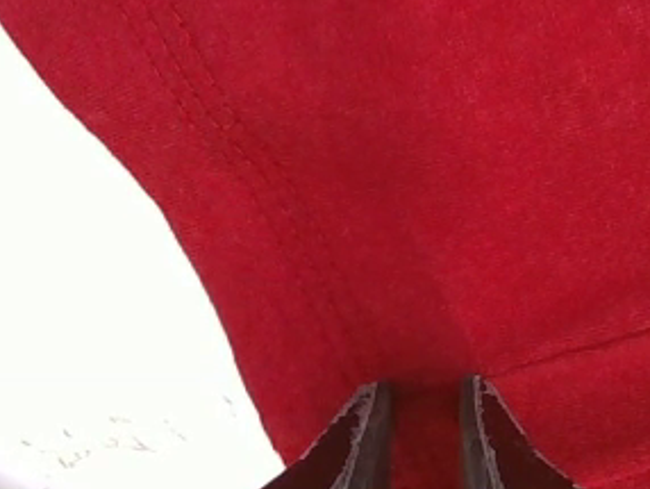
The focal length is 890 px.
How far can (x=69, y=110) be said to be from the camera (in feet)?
0.485

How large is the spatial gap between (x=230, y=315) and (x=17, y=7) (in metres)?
0.058

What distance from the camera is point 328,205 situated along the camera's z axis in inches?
5.64

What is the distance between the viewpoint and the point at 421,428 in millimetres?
152

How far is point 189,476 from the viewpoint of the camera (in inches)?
6.86

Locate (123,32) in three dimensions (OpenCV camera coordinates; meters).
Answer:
(-0.030, -0.032, 0.141)

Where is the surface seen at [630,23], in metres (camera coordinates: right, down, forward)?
(0.044, -0.032, 0.125)

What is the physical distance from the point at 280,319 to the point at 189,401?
1.18 inches

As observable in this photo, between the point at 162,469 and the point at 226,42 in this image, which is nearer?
the point at 226,42

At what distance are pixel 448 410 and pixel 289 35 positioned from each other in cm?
6.6

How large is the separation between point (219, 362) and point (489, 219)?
0.189 feet

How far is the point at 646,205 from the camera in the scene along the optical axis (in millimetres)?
132

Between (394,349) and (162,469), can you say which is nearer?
(394,349)

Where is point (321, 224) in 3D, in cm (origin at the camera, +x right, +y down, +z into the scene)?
(0.0, -0.3, 14.4)

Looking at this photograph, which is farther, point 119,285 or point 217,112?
point 119,285

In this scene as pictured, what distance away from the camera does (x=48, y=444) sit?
7.11 inches

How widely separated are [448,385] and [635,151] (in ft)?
0.162

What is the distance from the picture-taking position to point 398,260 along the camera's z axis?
0.144 meters

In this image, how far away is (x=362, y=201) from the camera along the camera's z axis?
142 millimetres

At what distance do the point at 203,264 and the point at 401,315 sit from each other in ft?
0.112

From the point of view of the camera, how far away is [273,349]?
0.153 m
